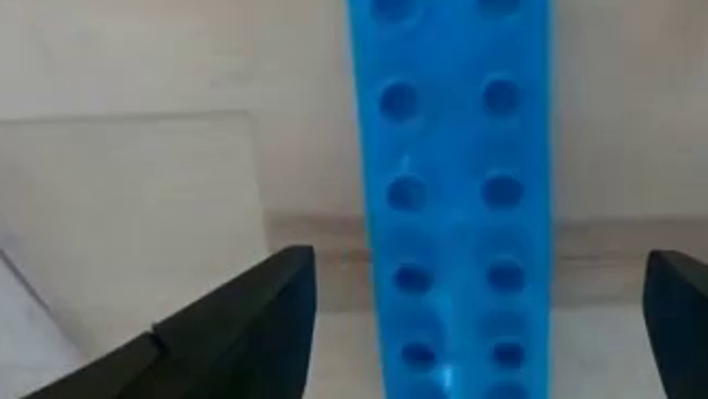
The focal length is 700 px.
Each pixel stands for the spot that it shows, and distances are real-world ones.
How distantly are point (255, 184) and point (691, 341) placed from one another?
0.083 m

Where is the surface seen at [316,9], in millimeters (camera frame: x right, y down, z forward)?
(-6, -33, 123)

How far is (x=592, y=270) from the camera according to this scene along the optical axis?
0.443 ft

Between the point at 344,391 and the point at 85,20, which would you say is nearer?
the point at 85,20

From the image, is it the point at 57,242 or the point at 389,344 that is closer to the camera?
the point at 389,344

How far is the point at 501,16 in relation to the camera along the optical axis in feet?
0.349

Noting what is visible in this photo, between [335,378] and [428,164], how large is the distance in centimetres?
6.1

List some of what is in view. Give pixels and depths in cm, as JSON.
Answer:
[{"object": "long blue brick", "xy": [450, 186], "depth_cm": 11.8}]

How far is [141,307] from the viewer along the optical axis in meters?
0.154

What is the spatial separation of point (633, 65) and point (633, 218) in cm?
3.0

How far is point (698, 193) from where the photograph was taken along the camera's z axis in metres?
0.125

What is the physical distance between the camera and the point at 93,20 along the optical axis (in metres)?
0.130

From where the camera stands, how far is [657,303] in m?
0.100

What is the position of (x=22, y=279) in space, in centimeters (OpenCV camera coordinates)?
(-6.9, 1.7, 15.6)

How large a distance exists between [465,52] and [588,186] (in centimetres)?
3.9

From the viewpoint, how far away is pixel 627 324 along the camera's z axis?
5.46 inches

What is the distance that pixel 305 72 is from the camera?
0.419ft
